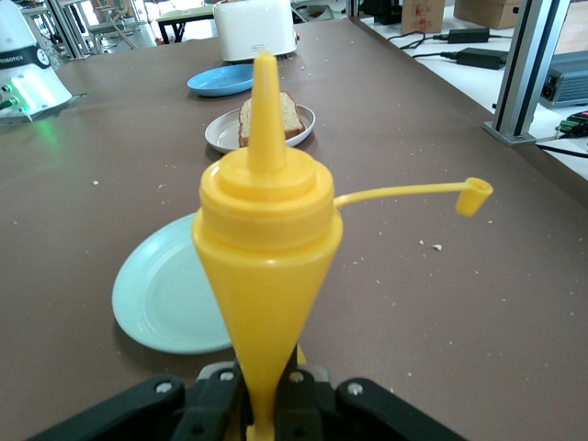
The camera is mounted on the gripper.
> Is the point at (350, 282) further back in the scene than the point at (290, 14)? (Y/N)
N
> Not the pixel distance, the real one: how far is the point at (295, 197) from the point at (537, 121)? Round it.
approx. 66 cm
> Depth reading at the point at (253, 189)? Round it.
approx. 9 cm
